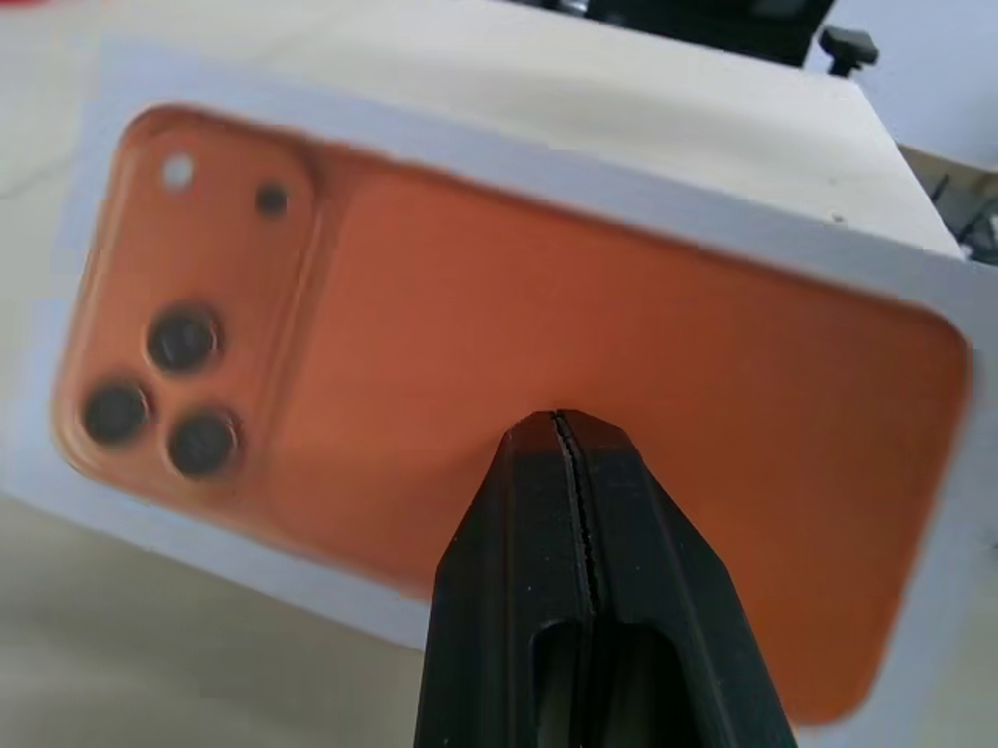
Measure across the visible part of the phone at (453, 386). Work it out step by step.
Real size ≈ 15.1 cm
Edges: (86, 270), (920, 534)
Size in the image = √((920 - 86)² + (534 - 270)²) = 875 px
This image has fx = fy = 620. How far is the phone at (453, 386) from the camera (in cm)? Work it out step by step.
Depth = focal length × real size / size in the image = 620 × 15.1 / 875 = 10.7 cm
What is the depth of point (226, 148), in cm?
11.0
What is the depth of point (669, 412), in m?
0.099
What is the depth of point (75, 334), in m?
0.115
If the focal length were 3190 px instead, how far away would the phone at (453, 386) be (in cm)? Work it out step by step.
Depth = focal length × real size / size in the image = 3190 × 15.1 / 875 = 55.1 cm
